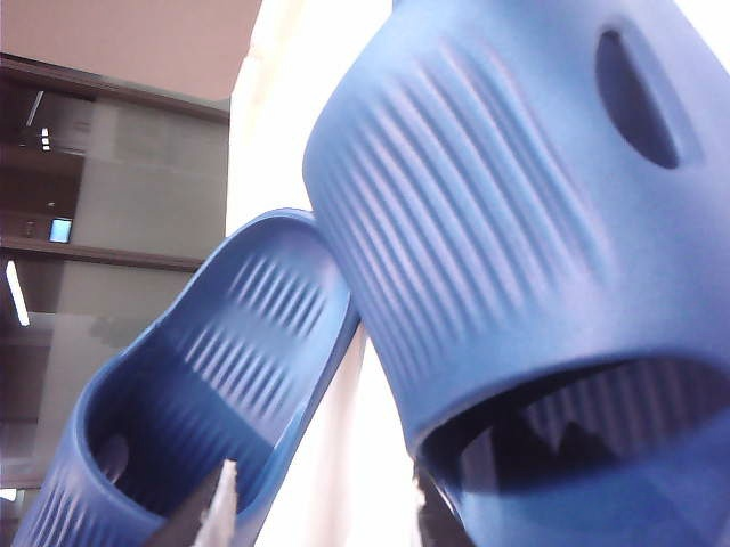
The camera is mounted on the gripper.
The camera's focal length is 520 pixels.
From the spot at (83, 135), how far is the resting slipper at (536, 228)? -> 297.7 cm.
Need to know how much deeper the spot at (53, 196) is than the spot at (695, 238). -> 235.1 cm.
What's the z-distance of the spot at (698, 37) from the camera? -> 12.8 cm.
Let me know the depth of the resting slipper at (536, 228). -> 10.7 cm.
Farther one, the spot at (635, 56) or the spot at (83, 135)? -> The spot at (83, 135).
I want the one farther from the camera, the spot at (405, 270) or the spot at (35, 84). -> The spot at (35, 84).
